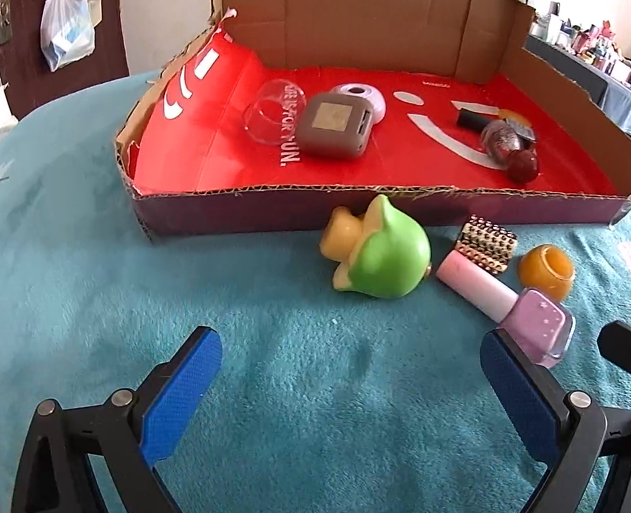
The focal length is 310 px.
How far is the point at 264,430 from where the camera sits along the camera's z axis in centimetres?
10.7

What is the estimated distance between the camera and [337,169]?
0.198 metres

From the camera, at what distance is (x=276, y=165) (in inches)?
7.88

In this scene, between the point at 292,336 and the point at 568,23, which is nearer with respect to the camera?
the point at 292,336

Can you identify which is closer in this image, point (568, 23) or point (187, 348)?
point (187, 348)

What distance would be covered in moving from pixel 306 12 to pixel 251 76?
10.1 centimetres

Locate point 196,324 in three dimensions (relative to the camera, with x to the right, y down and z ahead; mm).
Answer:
(-54, 31, 134)

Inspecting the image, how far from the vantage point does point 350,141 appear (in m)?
0.190

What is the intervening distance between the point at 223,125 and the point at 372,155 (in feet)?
0.357

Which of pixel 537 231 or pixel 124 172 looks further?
pixel 537 231

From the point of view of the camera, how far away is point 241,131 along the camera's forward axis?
214 millimetres

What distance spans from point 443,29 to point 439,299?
32.8 centimetres

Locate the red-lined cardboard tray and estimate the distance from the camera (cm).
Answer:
[229,216], 14.8 cm

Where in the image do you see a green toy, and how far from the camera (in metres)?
(387, 261), 0.125 metres

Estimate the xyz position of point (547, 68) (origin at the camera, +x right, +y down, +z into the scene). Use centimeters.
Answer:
(24.6, -20.3, 22.6)

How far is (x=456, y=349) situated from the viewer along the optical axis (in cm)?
12.9

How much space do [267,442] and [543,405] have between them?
9.5 cm

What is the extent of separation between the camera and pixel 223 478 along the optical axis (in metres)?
0.094

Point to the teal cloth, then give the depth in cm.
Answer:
[147,272], 14.9 cm

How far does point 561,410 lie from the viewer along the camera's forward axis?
0.179ft
